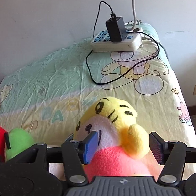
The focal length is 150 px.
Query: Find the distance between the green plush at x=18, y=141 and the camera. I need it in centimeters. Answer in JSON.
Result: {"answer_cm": 28.5}
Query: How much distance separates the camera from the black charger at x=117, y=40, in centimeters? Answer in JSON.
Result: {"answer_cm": 41.5}
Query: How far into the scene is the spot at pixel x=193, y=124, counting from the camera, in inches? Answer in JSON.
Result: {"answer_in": 36.4}
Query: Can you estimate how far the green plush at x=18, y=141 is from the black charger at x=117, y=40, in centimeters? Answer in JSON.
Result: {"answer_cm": 35.9}
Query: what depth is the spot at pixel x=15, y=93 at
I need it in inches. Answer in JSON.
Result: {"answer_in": 22.1}
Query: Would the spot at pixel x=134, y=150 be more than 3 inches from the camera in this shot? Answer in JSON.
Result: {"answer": true}
